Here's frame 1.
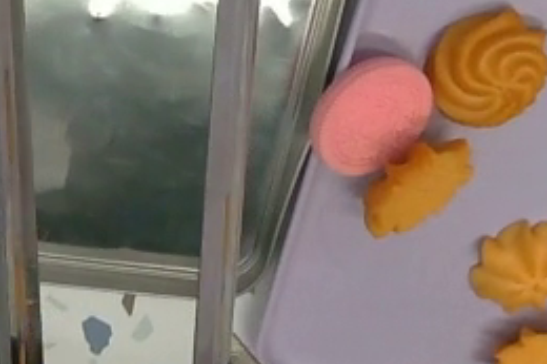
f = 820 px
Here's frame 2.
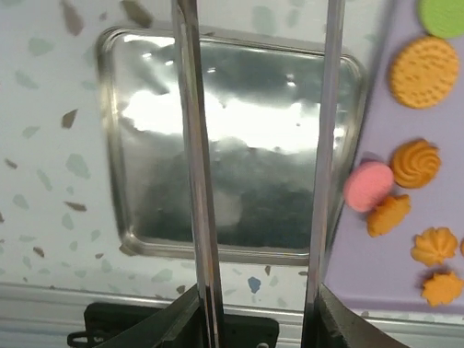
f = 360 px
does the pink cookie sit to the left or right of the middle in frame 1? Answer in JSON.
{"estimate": "right"}

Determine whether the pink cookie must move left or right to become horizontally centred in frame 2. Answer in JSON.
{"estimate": "left"}

